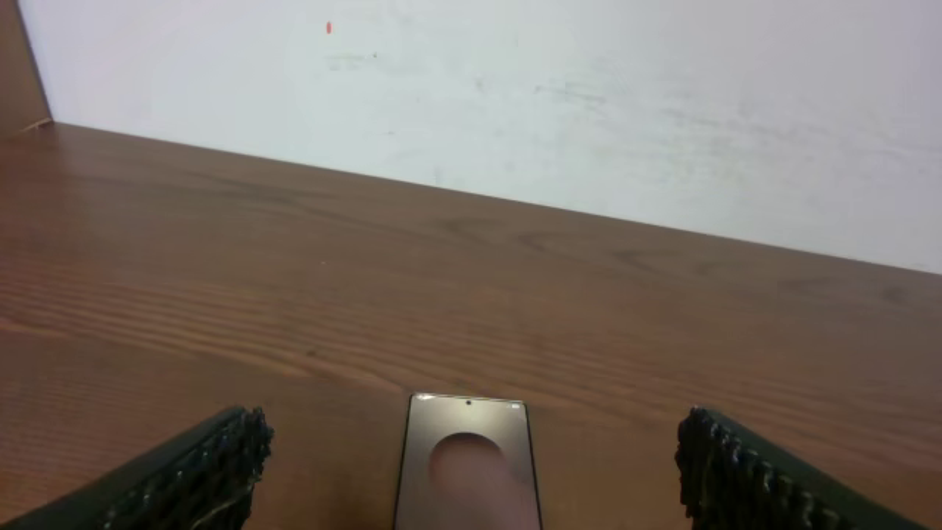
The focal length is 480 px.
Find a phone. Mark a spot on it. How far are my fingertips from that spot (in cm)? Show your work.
Where the fingertips would meet: pixel (469, 435), depth ≈ 9.5 cm
Phone: pixel (468, 470), depth ≈ 27.2 cm
Ahead = object depth − fingertip depth = 27.2 − 9.5 = 17.7 cm
Right of the fingertips ≈ -0.2 cm
Down from the fingertips ≈ 8.3 cm
Straight-line distance = √(ahead² + right² + down²) = √(17.7² + (-0.2)² + 8.3²) = 19.6 cm
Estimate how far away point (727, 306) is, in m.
0.481
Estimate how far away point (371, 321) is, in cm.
37.3
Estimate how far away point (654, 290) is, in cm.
48.6
